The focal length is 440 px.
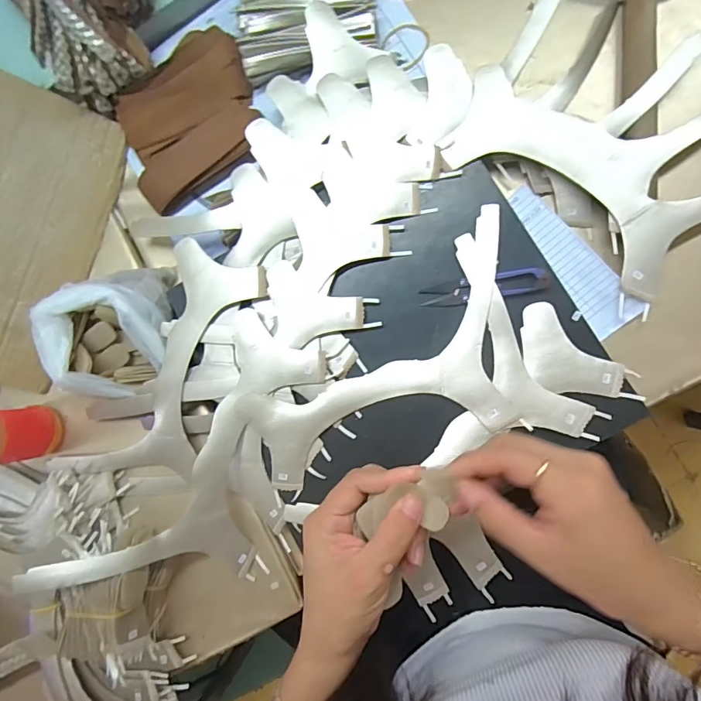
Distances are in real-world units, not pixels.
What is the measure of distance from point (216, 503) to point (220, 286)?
19.1 centimetres

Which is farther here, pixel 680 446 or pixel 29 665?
pixel 680 446

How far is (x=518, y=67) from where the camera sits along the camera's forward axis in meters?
0.387

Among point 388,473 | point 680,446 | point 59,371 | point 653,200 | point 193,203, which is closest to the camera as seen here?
point 388,473

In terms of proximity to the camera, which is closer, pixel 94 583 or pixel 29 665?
pixel 94 583

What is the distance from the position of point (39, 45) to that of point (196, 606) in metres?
0.507

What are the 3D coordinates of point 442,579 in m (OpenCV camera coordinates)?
(0.075, 0.188, 0.358)

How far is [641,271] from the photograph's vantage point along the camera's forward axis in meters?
0.349

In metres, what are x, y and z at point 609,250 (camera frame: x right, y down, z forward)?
(0.215, -0.083, 0.364)

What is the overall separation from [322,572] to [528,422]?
0.640 ft

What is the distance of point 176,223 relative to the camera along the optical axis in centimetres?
43.2

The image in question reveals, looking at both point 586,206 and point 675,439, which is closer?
point 586,206

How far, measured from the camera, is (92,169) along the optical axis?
435 millimetres

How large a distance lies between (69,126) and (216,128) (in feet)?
0.488

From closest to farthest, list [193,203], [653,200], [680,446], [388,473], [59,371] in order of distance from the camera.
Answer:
1. [388,473]
2. [653,200]
3. [59,371]
4. [193,203]
5. [680,446]

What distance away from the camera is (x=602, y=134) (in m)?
0.360

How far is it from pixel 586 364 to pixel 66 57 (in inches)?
20.56

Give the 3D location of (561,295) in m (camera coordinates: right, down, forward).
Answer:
(0.170, -0.044, 0.353)

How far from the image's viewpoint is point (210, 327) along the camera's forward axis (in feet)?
1.286

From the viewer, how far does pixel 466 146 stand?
36.8 centimetres

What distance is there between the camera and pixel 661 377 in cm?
36.0

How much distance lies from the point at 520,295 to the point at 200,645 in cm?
42.2

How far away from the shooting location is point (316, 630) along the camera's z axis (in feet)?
0.850
